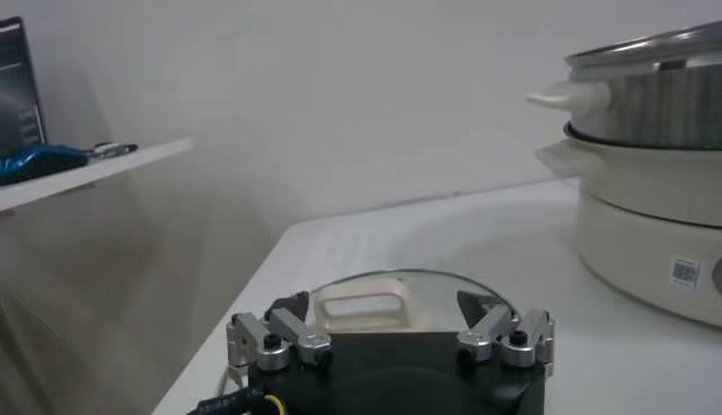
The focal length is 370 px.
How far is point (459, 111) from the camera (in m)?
0.66
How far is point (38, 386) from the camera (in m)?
0.98
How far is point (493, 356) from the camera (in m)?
0.16
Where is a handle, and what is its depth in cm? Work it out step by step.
Pixel: (575, 97)
Opposite edges: (528, 95), (610, 98)
Apparent span = sqrt((610 - 528)^2 + (98 - 95)^2) = 82 px
True span: about 7.3 cm
Depth = focal length * true span / apparent span = 370 * 7.3 / 82 = 32.9 cm
